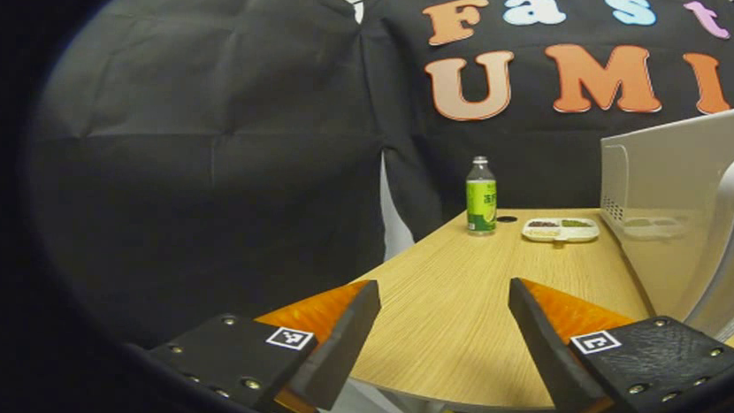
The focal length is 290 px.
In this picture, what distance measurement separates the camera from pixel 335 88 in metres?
0.915

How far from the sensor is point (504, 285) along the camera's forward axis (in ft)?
1.074

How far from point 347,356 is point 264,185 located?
0.648m

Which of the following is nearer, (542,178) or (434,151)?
(542,178)

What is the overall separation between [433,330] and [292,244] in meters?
0.579

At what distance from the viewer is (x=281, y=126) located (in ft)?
2.370

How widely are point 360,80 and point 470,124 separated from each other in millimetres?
502

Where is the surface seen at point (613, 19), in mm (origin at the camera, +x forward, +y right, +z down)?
(474, 802, -729)

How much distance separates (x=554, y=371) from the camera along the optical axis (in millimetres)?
63

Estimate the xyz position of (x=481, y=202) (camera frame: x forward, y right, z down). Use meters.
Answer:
(0.516, 0.221, -0.007)

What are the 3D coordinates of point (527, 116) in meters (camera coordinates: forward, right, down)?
(0.752, 0.504, -0.326)

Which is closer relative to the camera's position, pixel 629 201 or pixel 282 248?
pixel 629 201

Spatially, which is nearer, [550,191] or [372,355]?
[372,355]

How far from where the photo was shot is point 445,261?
44.1cm

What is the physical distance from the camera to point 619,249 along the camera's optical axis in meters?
0.335

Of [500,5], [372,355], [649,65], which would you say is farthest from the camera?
[500,5]

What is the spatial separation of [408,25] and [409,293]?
1198 mm

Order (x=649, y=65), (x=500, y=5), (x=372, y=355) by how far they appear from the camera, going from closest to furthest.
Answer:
1. (x=372, y=355)
2. (x=649, y=65)
3. (x=500, y=5)

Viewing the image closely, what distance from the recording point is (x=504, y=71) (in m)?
0.748

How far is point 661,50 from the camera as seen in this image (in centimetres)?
38.6

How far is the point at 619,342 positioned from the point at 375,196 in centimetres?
102.9

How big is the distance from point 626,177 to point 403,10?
1.241 metres

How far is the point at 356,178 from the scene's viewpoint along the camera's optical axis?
984mm
